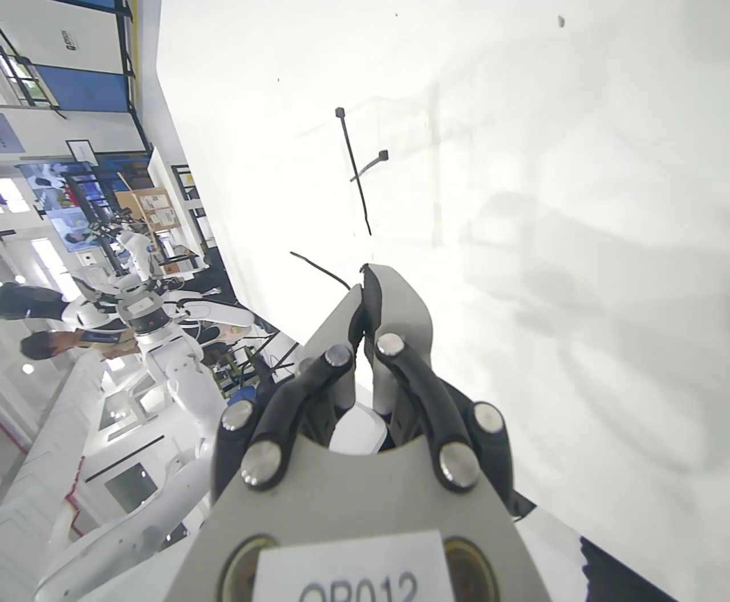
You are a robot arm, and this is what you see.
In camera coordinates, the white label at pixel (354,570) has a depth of 44 mm.
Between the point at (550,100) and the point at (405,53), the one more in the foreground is the point at (550,100).
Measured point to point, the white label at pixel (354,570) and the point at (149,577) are 604 mm apart.
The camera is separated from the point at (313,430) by 76 mm.
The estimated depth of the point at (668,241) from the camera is 102 mm.
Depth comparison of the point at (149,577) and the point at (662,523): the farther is the point at (149,577).
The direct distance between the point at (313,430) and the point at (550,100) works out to 162 mm.
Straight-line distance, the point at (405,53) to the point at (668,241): 163 mm.
